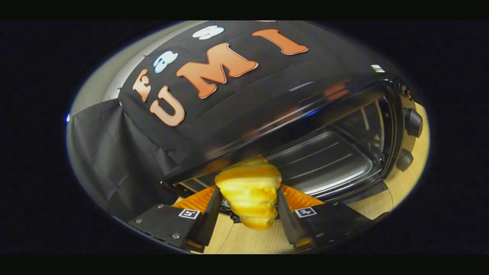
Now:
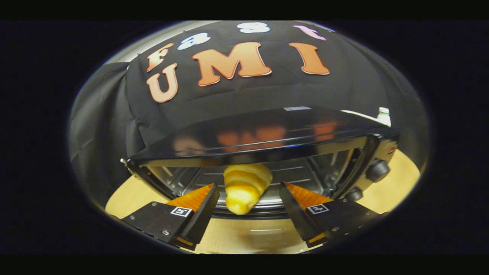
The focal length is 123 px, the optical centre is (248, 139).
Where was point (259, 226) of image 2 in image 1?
hidden
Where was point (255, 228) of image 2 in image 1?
hidden
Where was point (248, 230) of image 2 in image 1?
hidden
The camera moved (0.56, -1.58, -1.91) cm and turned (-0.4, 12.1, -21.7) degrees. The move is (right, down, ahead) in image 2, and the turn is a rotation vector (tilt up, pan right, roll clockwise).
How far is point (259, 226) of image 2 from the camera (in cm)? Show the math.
Same point in image 1: hidden, so can't triangulate
Depth ~ 17.1 cm
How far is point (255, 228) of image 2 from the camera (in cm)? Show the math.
Same point in image 1: hidden, so can't triangulate
Depth ~ 16.8 cm
